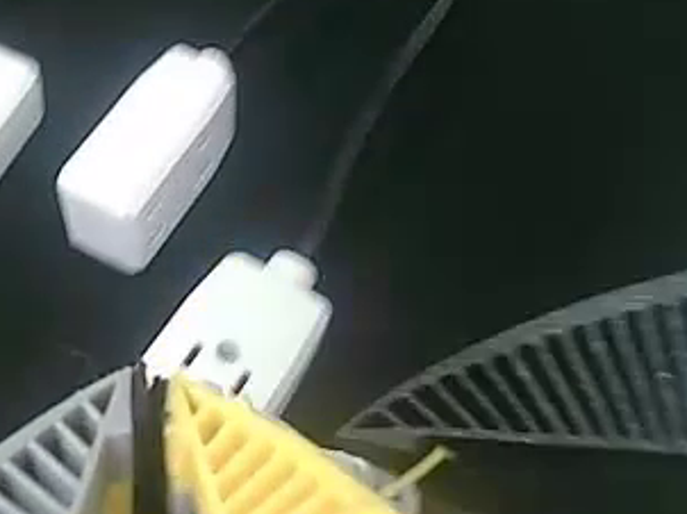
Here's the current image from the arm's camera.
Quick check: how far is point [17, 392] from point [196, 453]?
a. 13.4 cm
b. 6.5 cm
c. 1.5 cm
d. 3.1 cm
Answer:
a
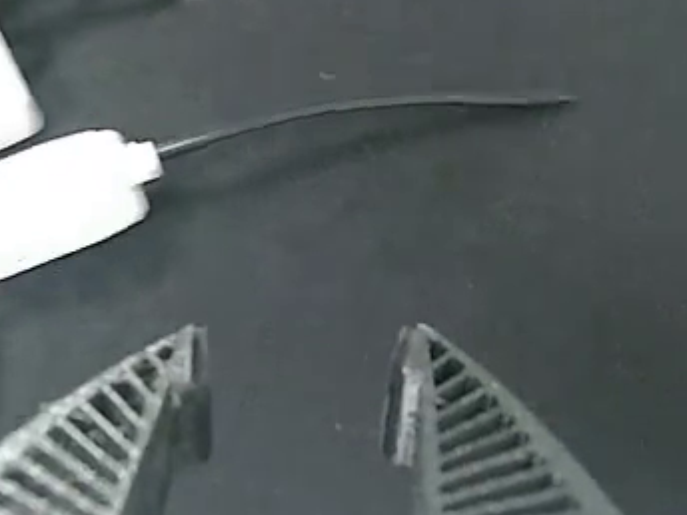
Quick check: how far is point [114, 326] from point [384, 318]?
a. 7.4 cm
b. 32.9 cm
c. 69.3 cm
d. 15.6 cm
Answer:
a
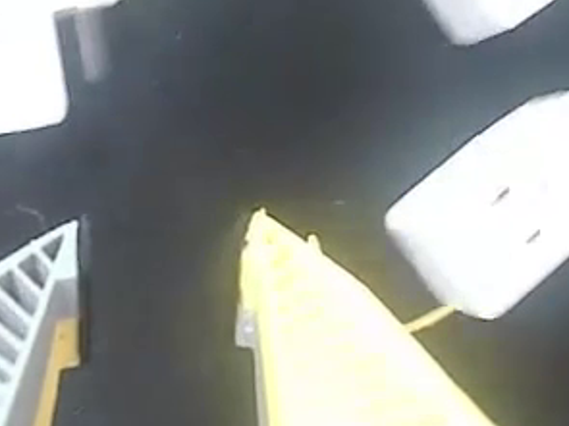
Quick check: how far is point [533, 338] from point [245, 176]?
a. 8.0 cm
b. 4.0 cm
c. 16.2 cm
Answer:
a
